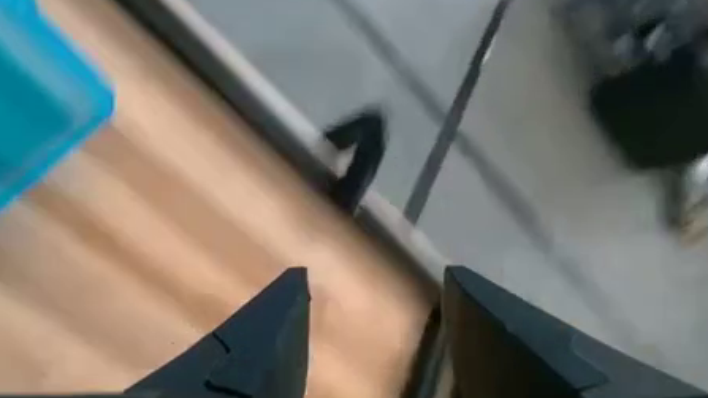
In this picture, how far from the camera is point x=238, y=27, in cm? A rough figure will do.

~157 cm

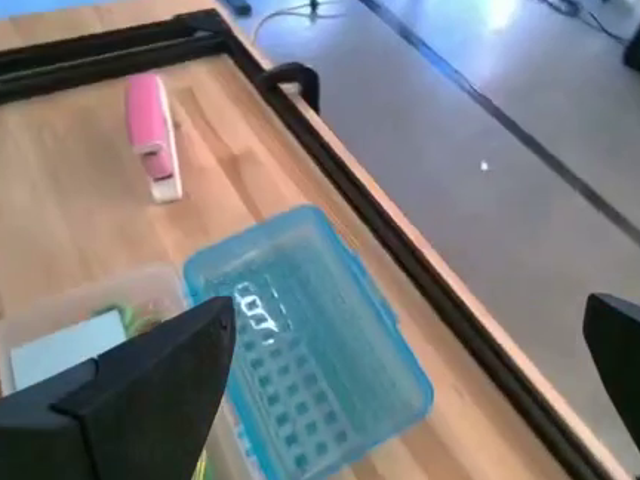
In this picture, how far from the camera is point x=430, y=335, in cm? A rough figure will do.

~43 cm

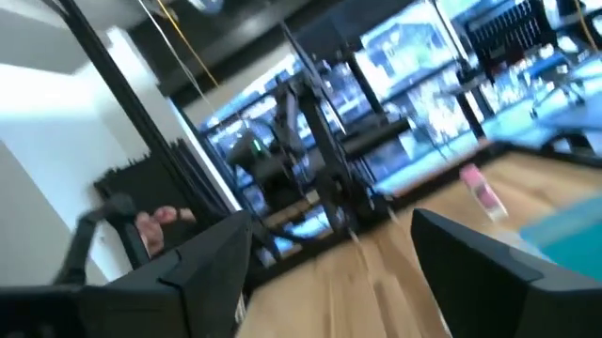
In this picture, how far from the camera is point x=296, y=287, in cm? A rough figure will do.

~69 cm

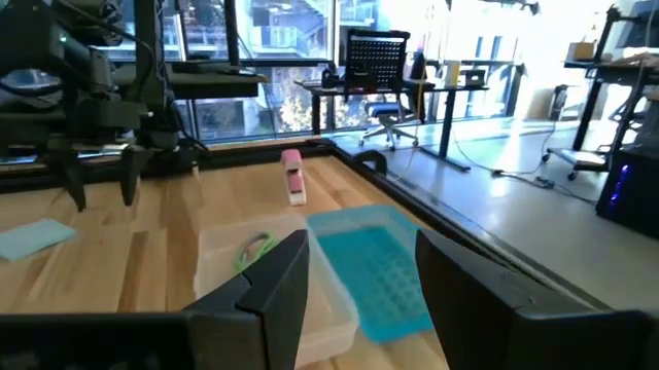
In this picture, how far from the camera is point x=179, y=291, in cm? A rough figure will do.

~36 cm

